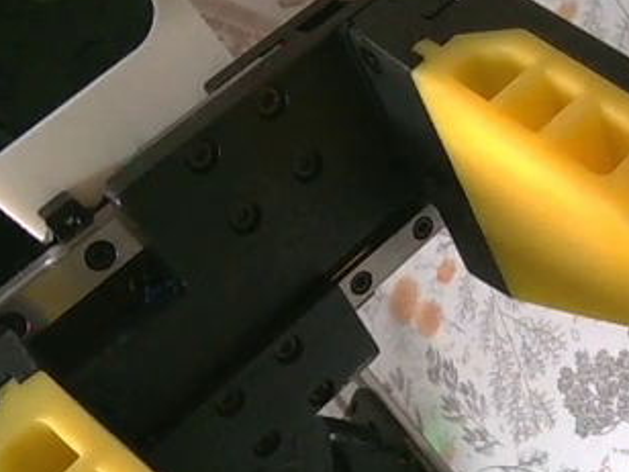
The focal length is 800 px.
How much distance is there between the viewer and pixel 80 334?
160mm

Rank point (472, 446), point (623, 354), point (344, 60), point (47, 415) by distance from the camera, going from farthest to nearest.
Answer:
point (472, 446), point (623, 354), point (344, 60), point (47, 415)

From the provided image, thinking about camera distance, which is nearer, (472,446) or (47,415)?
(47,415)

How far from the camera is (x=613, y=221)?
0.410 feet

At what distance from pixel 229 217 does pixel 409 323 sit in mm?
482

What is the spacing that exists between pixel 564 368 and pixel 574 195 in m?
0.374

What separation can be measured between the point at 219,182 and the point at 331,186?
0.99 inches

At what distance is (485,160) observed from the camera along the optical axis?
144 mm

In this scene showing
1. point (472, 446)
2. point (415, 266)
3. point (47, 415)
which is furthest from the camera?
point (415, 266)

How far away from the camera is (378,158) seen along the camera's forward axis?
174 mm

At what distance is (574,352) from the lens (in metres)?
0.472

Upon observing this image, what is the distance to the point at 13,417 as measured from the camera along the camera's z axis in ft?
0.423

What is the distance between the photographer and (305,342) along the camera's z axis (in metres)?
0.169

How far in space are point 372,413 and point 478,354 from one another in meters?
0.124

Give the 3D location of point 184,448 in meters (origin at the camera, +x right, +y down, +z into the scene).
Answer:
(-0.026, 0.042, 0.160)

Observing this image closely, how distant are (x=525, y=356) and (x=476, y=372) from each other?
0.049 metres

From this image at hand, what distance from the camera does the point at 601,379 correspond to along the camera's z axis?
1.471ft

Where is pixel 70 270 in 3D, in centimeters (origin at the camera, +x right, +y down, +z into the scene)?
(-4.5, 0.7, 15.3)

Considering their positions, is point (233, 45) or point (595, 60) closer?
point (595, 60)

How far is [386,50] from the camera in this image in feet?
0.495

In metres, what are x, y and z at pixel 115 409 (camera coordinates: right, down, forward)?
(-0.039, 0.034, 0.159)

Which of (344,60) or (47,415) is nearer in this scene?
(47,415)

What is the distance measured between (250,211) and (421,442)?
457mm
